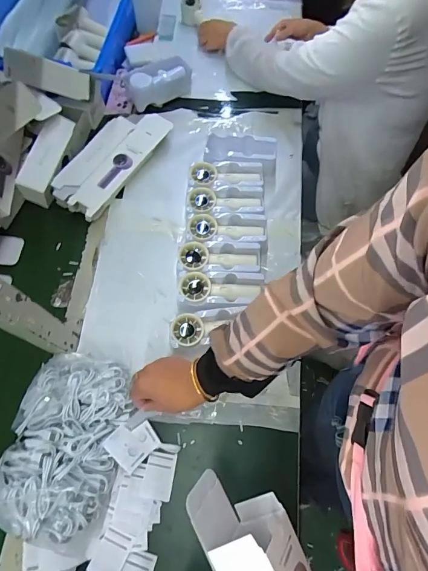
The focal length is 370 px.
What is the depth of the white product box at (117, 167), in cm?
80.6
